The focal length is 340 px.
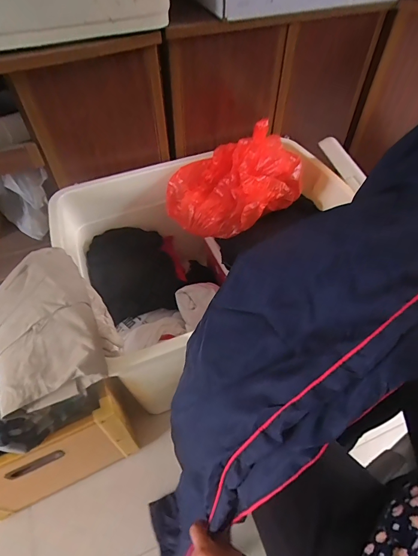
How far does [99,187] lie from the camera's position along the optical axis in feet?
2.76

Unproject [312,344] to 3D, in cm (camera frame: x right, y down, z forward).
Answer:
(11.8, 7.6, 38.9)

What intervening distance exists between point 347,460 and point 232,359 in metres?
0.19

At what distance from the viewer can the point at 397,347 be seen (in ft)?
1.08

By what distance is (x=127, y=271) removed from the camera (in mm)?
849

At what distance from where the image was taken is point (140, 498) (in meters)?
0.75

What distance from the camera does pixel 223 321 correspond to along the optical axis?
0.49 m

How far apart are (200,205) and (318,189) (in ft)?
1.01

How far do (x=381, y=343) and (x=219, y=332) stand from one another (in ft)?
0.73

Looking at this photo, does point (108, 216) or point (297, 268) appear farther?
point (108, 216)

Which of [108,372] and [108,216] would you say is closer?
[108,372]

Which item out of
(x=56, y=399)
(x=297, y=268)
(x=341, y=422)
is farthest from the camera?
(x=56, y=399)

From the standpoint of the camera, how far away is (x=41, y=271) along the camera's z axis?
0.57 meters

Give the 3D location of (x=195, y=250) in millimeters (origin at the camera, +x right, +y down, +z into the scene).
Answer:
(-41, -85, 1041)

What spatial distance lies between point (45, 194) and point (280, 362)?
35.54 inches

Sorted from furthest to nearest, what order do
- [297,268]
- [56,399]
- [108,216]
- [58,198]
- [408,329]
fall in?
[108,216] > [58,198] > [56,399] > [297,268] > [408,329]

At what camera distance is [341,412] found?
361 millimetres

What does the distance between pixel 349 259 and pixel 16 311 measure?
50.8 centimetres

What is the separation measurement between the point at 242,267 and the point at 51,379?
0.33 m

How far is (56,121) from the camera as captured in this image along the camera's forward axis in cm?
78.0

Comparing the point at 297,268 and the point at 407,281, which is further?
the point at 297,268

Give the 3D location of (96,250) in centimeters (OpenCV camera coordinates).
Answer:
(-29.0, -7.1, 87.3)

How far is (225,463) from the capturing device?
16.24 inches
